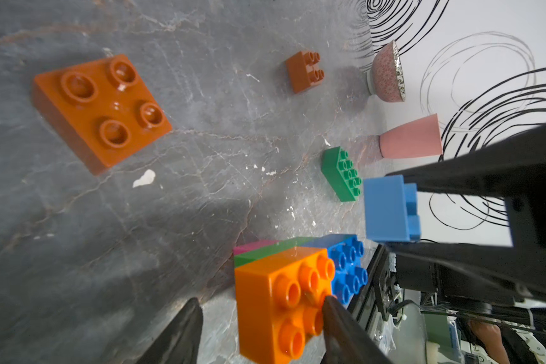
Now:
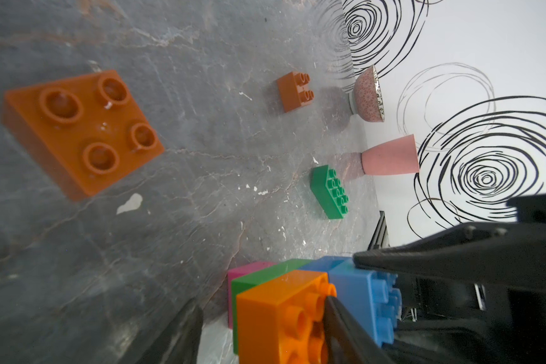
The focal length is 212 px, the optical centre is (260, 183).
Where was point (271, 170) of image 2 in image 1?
[280, 151]
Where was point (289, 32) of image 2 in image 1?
[300, 9]
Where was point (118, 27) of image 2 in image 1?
[128, 14]
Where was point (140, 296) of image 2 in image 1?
[155, 260]
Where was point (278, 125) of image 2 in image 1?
[287, 106]
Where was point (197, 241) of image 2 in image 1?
[207, 216]
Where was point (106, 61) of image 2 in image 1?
[119, 48]
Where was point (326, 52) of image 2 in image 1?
[341, 30]
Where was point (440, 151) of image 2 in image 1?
[468, 132]
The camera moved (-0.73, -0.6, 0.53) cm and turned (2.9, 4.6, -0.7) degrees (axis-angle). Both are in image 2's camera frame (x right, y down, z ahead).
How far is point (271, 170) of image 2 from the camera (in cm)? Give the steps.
In image 1: (280, 151)
Lens distortion: small
Without the rotation = (280, 151) rotated by (-2.9, -4.6, 0.7) degrees = (263, 162)
Disparity in x = 263 - 271 = -8 px, too small to triangulate
Estimated depth: about 18.5 cm
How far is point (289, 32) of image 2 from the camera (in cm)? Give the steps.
In image 1: (300, 9)
Lens distortion: small, but non-square pixels can throw off triangulation
Estimated depth: about 26.0 cm
